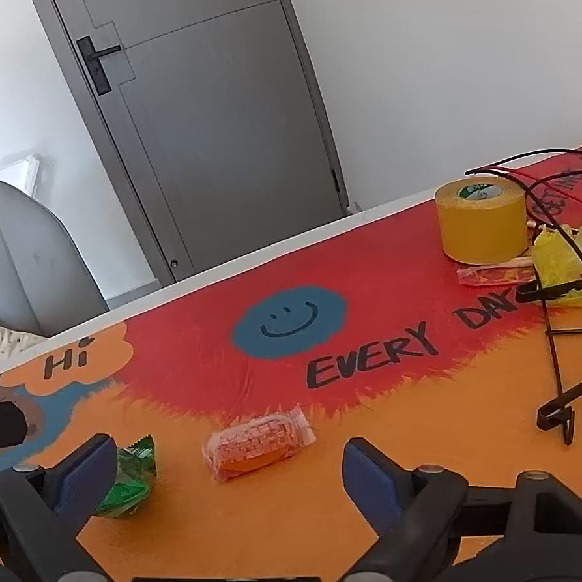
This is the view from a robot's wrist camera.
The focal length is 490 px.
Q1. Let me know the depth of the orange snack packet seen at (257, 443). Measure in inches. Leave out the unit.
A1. 10.7

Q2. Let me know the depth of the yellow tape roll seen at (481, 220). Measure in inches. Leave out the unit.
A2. 13.2

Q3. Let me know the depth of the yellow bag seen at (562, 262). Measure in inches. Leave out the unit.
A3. 11.2

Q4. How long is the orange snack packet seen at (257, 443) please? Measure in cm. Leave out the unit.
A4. 6.5

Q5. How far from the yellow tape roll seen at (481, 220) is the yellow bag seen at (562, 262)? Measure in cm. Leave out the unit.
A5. 7.5

